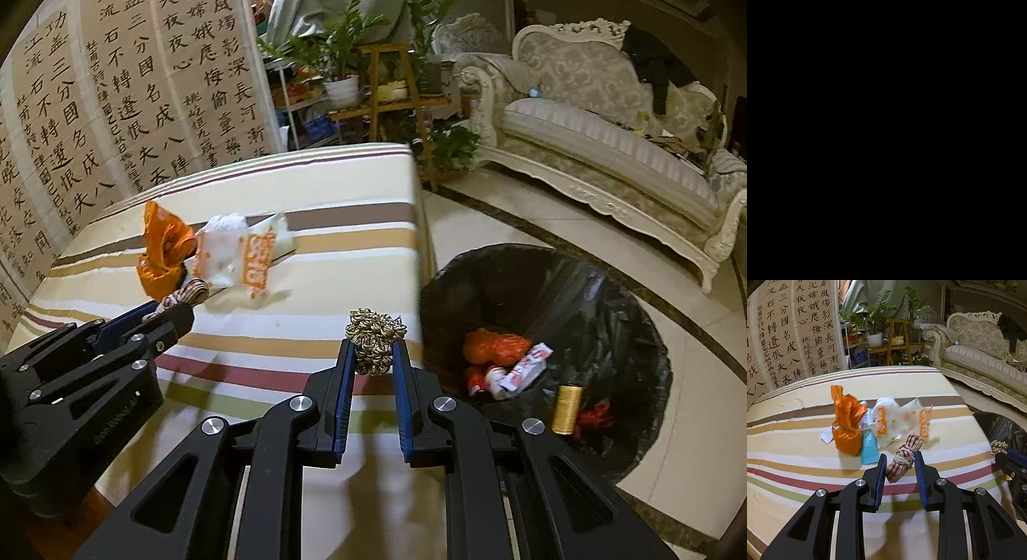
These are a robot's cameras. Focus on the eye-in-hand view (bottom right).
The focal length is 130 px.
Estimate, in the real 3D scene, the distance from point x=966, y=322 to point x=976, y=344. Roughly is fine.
Around 39 centimetres
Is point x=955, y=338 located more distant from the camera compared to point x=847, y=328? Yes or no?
Yes
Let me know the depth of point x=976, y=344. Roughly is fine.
Around 134 centimetres
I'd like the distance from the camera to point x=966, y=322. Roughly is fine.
Around 131 centimetres
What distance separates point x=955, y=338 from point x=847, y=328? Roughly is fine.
Around 145 centimetres
